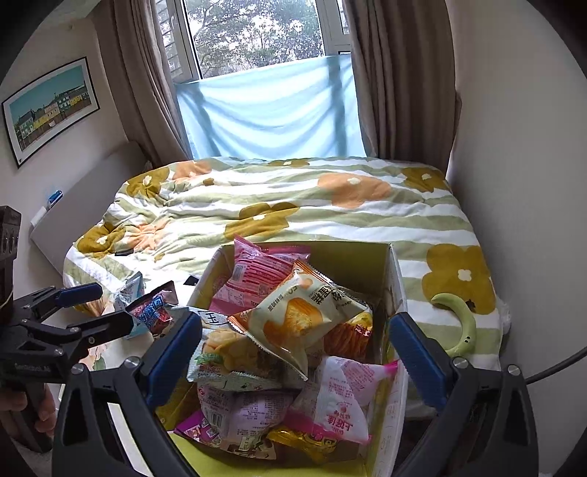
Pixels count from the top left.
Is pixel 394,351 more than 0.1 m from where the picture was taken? Yes.
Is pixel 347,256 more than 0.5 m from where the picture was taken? No.
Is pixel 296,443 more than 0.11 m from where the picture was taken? Yes.
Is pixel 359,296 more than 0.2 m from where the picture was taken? Yes.
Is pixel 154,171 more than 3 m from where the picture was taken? No.
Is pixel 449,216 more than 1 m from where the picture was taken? No.
